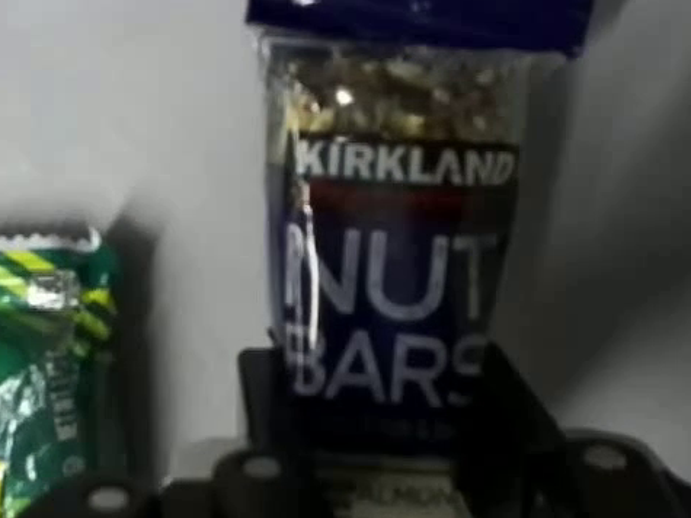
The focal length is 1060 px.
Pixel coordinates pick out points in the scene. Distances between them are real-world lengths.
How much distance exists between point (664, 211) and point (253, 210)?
0.066m

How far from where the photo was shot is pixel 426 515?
153 millimetres

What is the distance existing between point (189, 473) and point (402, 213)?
4.3cm

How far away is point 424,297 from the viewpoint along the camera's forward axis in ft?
0.467

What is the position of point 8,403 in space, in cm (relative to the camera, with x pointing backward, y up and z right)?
(-16.8, -2.4, -5.5)

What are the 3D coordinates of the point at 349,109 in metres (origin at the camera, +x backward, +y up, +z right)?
(-0.136, 0.019, 0.000)

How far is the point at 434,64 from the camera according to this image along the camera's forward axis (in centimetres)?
13.8

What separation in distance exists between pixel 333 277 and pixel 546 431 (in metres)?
0.033

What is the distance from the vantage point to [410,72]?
13.7cm

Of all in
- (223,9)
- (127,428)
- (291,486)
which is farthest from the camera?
(127,428)

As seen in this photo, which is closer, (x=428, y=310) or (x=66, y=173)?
(x=428, y=310)

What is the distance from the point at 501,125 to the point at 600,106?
0.040 m

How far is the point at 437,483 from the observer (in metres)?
0.152

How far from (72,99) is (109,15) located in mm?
16

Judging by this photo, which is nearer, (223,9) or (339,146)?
(339,146)

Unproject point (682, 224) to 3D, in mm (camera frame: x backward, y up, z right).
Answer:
(-178, 5, 52)

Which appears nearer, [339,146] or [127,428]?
[339,146]

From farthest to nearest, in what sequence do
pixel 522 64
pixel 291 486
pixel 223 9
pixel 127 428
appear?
pixel 127 428, pixel 223 9, pixel 522 64, pixel 291 486

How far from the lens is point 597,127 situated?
17.5 centimetres

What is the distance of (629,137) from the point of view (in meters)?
0.174

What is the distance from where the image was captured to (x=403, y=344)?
144 mm

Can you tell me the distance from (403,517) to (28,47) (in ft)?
0.324

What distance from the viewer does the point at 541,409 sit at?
0.147 meters
